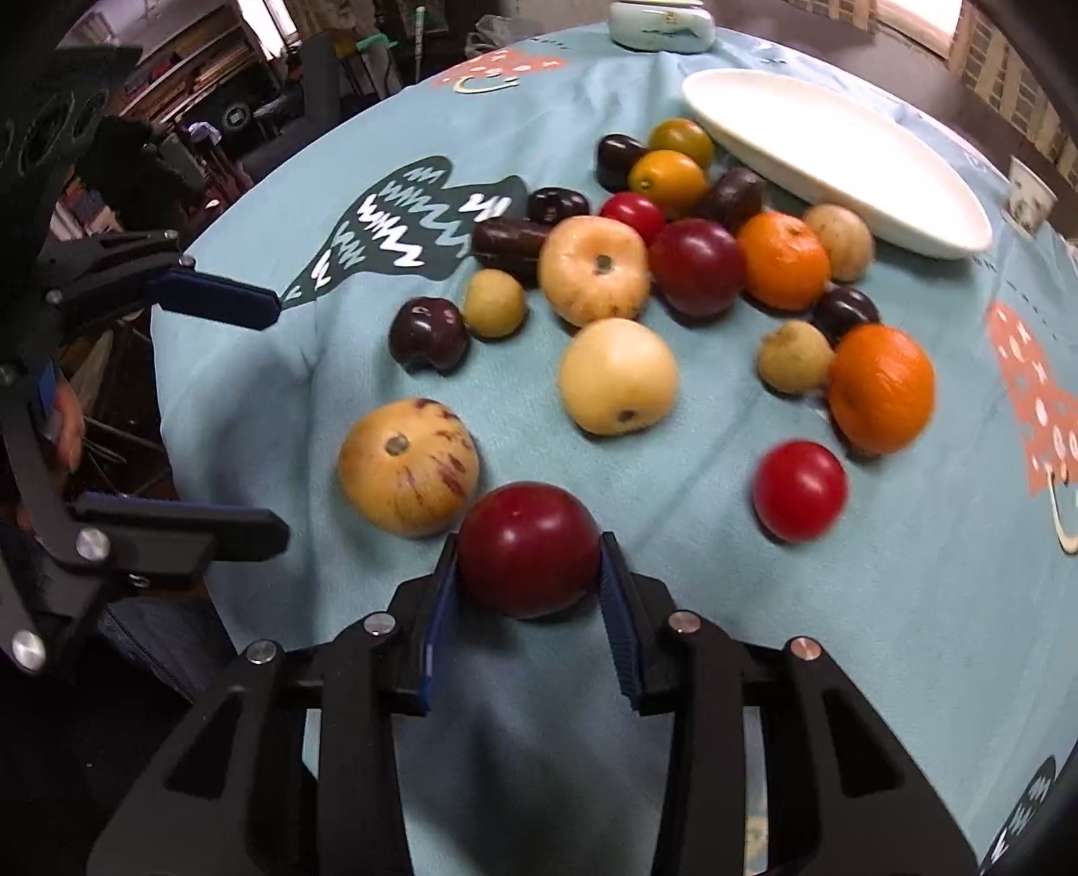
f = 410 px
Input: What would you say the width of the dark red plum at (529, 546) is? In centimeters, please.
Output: 3.8 cm
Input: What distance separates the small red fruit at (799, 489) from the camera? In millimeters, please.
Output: 102 mm
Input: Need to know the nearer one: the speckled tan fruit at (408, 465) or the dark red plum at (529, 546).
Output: the dark red plum
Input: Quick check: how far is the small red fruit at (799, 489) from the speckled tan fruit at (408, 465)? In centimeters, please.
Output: 11.5 cm
